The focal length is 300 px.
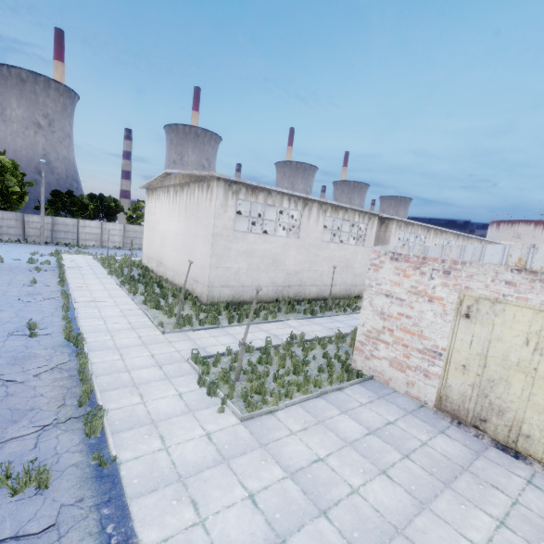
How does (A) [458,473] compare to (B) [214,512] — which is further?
(A) [458,473]

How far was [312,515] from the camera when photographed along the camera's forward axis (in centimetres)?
546

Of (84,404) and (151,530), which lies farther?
(84,404)

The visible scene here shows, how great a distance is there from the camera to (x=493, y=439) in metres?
8.34

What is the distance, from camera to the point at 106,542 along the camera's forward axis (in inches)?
181

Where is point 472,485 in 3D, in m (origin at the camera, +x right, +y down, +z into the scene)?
(4.58, 4.88, 6.67)

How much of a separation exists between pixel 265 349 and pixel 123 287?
13230 mm

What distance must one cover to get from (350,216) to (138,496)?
23.6 m

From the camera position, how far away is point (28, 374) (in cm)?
894

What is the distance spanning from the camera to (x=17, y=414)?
7.12 meters

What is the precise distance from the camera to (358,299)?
26454 mm

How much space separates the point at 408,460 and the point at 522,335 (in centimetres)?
452

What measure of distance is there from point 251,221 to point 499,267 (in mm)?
57351

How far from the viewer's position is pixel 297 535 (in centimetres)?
507

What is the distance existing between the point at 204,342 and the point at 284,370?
3927 millimetres

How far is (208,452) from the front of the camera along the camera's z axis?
6705 millimetres

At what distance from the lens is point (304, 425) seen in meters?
8.09

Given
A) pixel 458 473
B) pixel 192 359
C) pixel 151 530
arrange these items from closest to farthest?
pixel 151 530
pixel 458 473
pixel 192 359

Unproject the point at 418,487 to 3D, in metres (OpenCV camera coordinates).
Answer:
(3.23, 4.74, 6.44)

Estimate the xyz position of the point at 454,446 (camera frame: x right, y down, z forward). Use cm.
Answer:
(498, 475, 798)

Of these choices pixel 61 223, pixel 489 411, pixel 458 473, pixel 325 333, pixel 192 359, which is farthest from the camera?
pixel 61 223

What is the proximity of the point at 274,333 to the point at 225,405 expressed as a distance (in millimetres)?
6912

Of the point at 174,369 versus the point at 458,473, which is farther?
the point at 174,369
